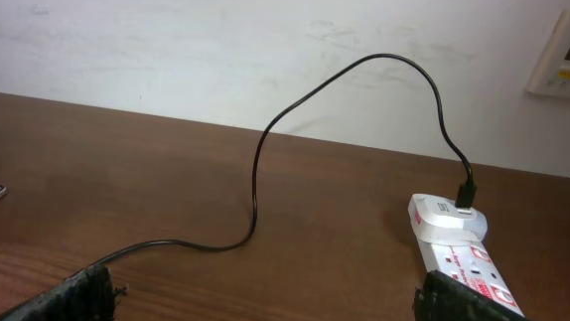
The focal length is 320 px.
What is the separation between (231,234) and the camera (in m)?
0.364

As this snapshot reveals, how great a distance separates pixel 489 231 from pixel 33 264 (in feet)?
1.723

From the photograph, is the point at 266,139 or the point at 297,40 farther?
the point at 266,139

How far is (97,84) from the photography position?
24.74 inches

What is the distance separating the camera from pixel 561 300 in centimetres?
33.8

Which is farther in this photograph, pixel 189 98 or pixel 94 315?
pixel 189 98

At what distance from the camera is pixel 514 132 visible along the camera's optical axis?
584 mm

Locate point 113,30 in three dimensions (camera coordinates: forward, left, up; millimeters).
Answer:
(575, 314, 238)

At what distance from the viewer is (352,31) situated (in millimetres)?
534

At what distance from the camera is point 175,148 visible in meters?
0.530

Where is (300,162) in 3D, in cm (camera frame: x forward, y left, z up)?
(53.8, -2.5, -0.4)

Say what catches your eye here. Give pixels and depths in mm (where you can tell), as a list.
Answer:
- cable [254, 177]
- wall panel [565, 52]: 511 mm

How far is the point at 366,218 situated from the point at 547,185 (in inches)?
14.85

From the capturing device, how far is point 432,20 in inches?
20.27

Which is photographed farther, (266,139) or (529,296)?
(266,139)

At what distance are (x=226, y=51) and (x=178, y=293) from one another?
1.397ft

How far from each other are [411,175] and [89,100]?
2.101 feet

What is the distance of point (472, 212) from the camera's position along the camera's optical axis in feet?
1.157
